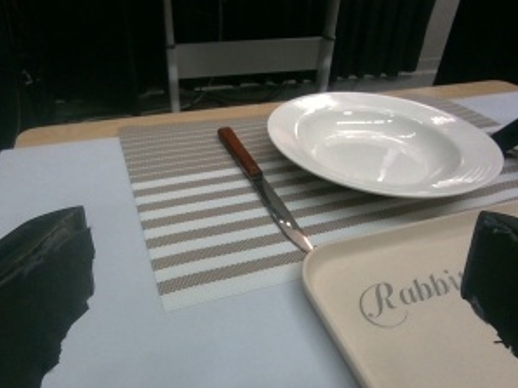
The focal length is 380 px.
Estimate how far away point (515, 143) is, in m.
0.383
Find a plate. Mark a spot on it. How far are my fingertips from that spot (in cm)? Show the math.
Where the fingertips would meet: pixel (274, 234), depth: about 11.4 cm
Plate: pixel (378, 143), depth: about 40.2 cm
Forward = object depth - fingertip depth = 40.2 - 11.4 = 28.8 cm
Right of the fingertips: about 13.6 cm
Down from the fingertips: about -7.8 cm
Total distance = sqrt(forward^2 + right^2 + down^2) = sqrt(28.8^2 + 13.6^2 + (-7.8)^2) = 32.8 cm
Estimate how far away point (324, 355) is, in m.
0.211
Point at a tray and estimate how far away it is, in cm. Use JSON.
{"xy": [435, 369], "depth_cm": 20.3}
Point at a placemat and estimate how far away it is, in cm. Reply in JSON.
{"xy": [221, 254], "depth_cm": 27.1}
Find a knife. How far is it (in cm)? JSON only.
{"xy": [280, 214], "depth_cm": 30.6}
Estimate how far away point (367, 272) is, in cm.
25.8
